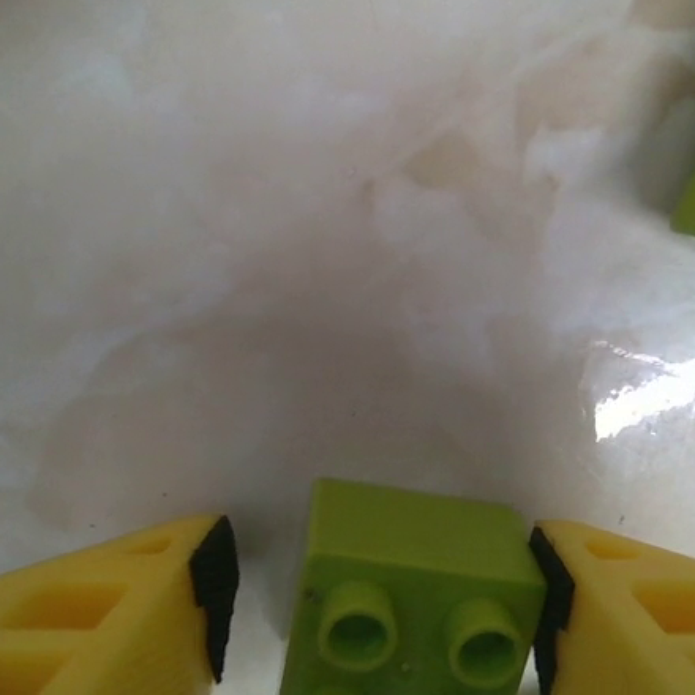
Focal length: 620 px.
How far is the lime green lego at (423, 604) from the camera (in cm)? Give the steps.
Physical size ≈ 3.0 cm
Endpoints: (301, 586), (537, 621)
Size in the image = √((537 − 301)² + (621 − 586)²) = 239 px
Depth = focal length × physical size / size in the image = 620 × 3.0 / 239 = 7.8 cm
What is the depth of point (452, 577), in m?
0.076
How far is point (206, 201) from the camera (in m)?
0.084
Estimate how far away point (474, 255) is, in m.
0.088
